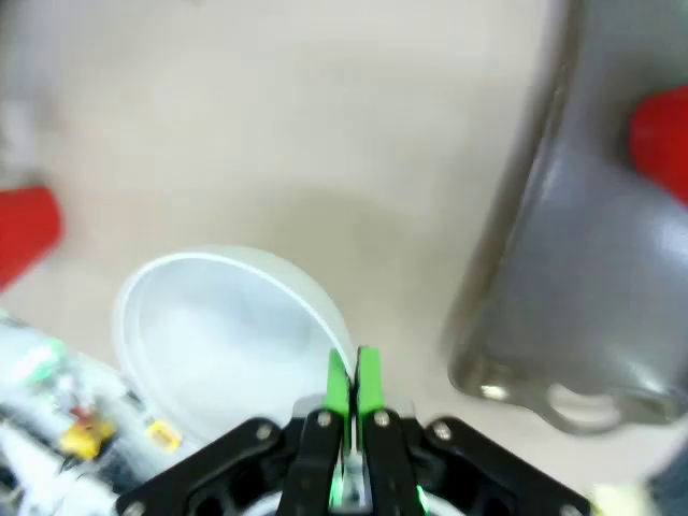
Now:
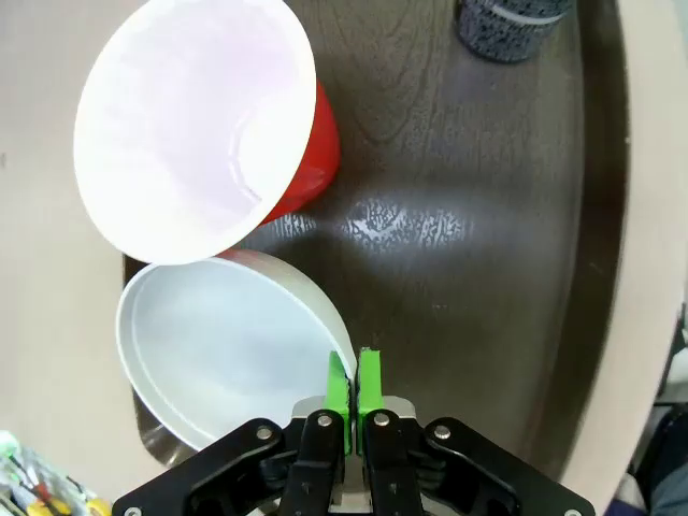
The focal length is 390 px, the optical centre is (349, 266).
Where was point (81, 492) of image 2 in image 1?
[138, 411]
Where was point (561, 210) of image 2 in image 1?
out of view
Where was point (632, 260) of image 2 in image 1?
out of view
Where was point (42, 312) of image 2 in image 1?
[273, 218]
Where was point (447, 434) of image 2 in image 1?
on the gripper
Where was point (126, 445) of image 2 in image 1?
hidden
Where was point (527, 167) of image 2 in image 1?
out of view
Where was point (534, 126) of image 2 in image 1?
out of view
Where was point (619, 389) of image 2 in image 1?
out of view
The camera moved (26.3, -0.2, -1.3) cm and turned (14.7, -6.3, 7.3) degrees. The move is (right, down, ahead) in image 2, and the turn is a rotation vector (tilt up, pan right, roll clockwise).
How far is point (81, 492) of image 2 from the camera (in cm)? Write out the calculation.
Match in image 1: (138, 411)
Lens distortion: too large to triangulate
Depth by eye ≈ 53.5 cm
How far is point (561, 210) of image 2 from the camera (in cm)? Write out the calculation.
Match in image 1: out of view, so can't triangulate
Depth by eye ≈ 19.0 cm
